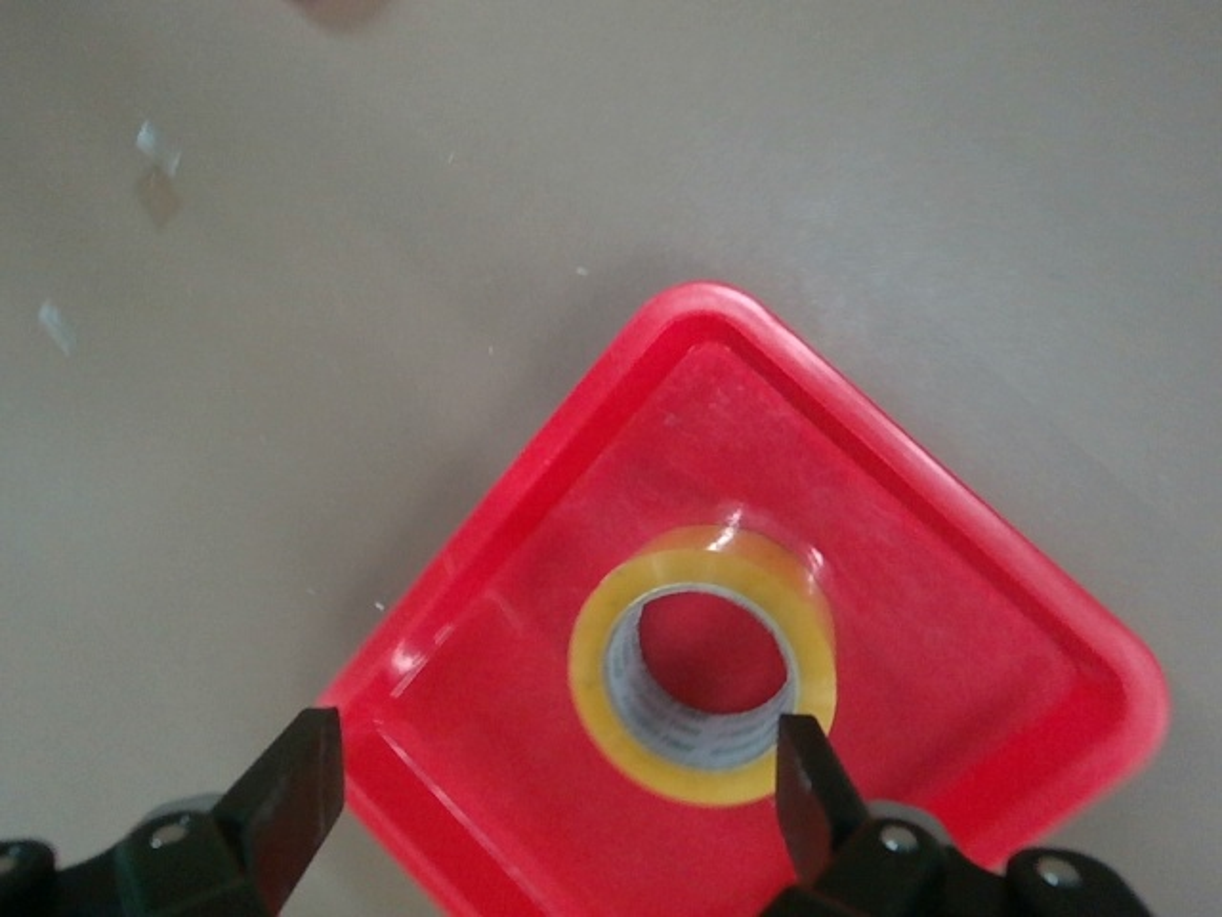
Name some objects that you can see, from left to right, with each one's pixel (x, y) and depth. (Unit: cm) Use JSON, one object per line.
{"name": "yellow tape roll", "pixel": [680, 753], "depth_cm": 31.8}
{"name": "red plastic tray", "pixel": [984, 690], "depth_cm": 31.9}

